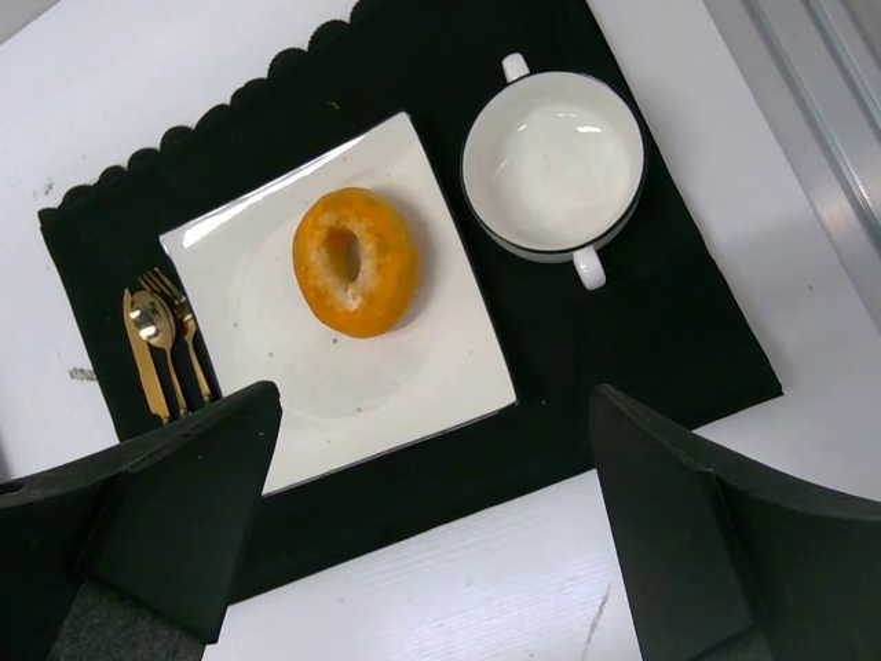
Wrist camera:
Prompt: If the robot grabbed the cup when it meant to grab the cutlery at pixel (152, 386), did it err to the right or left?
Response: right

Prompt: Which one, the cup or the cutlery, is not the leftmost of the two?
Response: the cup

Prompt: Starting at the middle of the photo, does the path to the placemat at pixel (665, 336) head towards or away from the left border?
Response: away from

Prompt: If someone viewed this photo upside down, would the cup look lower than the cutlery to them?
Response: yes

